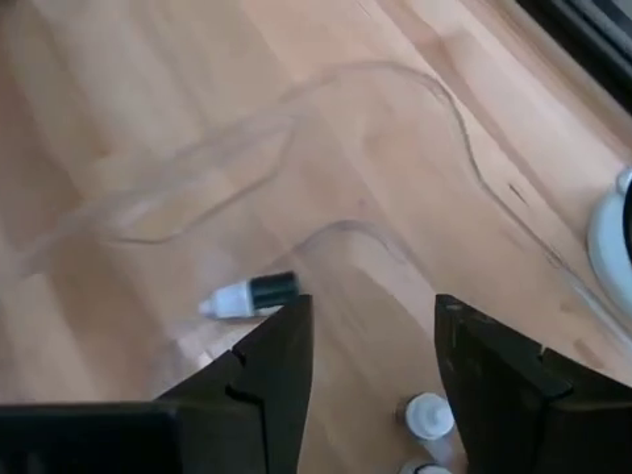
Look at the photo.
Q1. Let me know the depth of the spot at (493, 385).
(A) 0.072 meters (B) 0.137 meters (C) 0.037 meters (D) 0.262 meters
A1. A

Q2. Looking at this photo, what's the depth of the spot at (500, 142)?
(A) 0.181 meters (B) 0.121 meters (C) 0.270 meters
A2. C

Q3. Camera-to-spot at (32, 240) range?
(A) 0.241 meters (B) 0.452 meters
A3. A

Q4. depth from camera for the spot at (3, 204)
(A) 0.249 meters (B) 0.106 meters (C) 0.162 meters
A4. A

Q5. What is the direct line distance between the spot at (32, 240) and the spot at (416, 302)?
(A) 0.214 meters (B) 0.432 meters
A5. A

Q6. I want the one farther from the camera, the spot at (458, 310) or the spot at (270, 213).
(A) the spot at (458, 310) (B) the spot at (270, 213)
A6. B

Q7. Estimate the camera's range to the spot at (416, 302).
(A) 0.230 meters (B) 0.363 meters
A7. A

